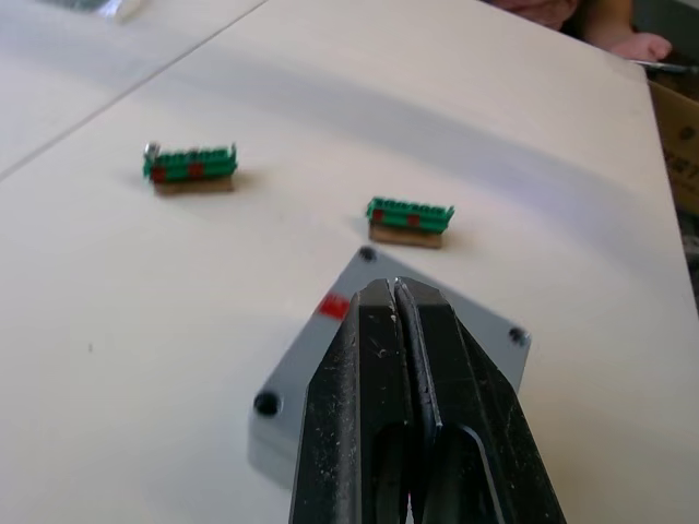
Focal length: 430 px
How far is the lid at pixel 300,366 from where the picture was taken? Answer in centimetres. 13.2 cm
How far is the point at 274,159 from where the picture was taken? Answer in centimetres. 26.2 cm
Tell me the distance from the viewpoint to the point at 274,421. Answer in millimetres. 121 mm
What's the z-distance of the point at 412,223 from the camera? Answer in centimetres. 24.2 cm
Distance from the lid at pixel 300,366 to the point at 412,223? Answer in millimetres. 132 mm
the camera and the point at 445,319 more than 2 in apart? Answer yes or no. yes
